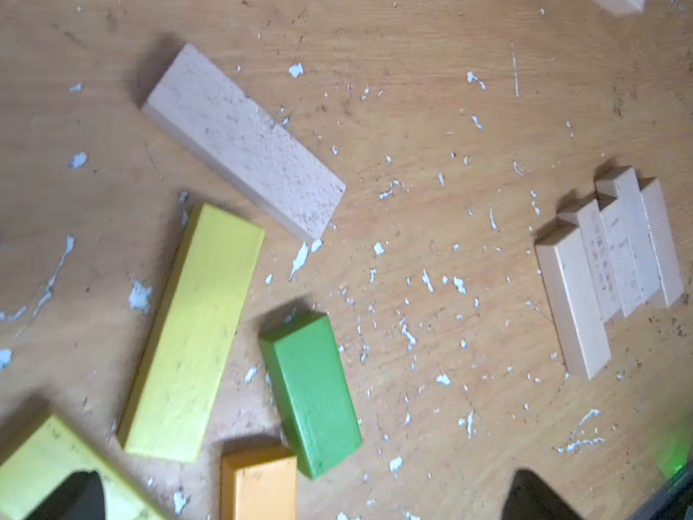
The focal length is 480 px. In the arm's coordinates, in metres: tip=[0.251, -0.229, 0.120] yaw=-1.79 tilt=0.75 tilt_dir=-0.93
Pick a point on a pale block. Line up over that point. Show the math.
Pale block: pixel (243, 139)
Where the gripper would land: (154, 387)
Gap right in the picture: about 0.033 m
Gap up in the picture: about 0.089 m
Picture right, in the arm's axes = (cos(yaw), sin(yaw)) = (cos(-1.79), sin(-1.79)) = (-0.217, -0.976)
Picture up, in the arm's axes = (-sin(yaw), cos(yaw)) = (0.976, -0.217)
Move = gap right * picture right + gap up * picture up = 0.033 * (-0.217, -0.976) + 0.089 * (0.976, -0.217) = (0.080, -0.052) m
New position = tip + move = (0.251, -0.229) + (0.080, -0.052) = (0.331, -0.281) m
Distance to move = sqrt(0.080^2 + (-0.052)^2) = 0.095 m
Lined up to begin with (within 0.02 m)? 0.095 >= 0.02, so no
